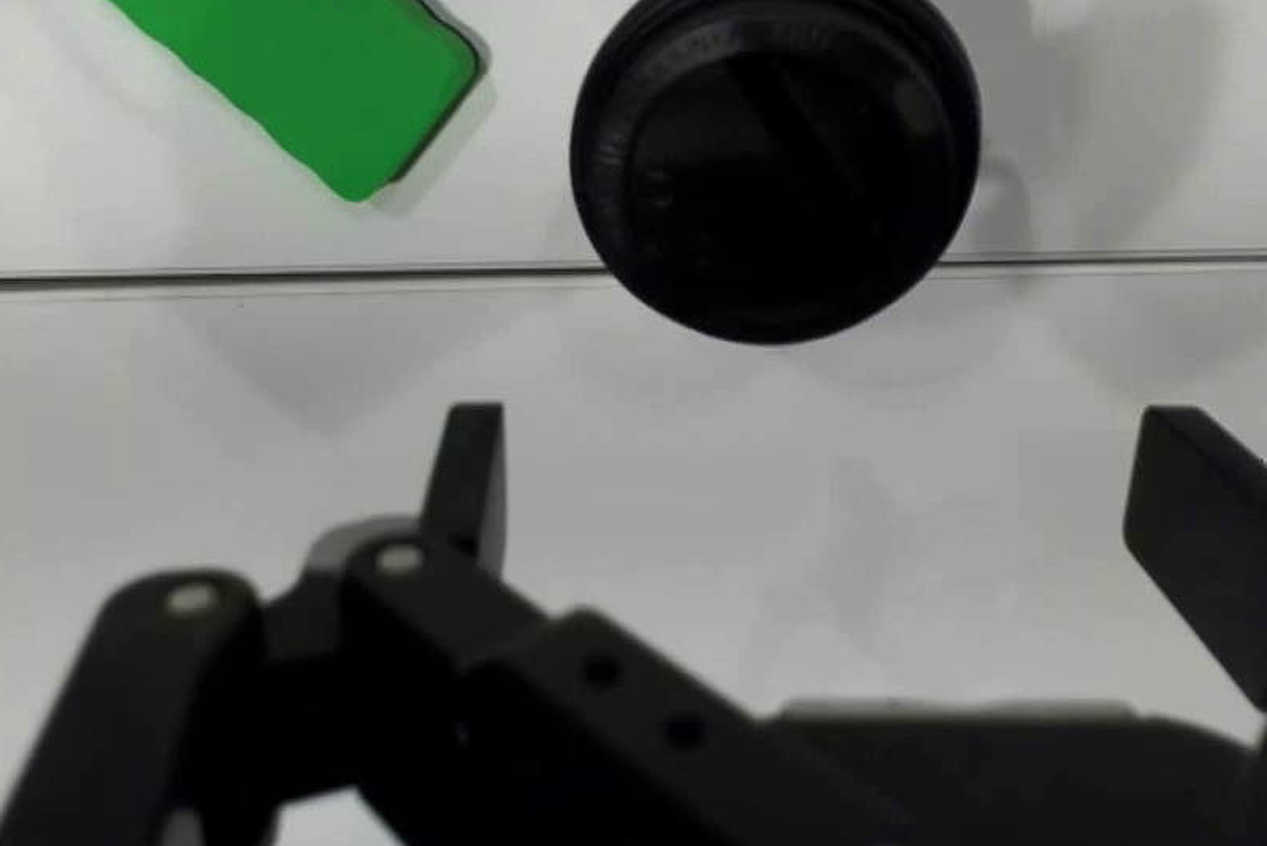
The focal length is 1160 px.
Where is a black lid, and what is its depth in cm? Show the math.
Position in the image: (780, 103)
Edges: (573, 143), (979, 143)
Size in pixels = 979 − 573 = 406 px
Real size ≈ 7.3 cm
Depth = focal length × real size / size in pixels = 1160 × 7.3 / 406 = 20.9 cm
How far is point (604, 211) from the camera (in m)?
0.218
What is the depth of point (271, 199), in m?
0.359
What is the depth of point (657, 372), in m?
0.359
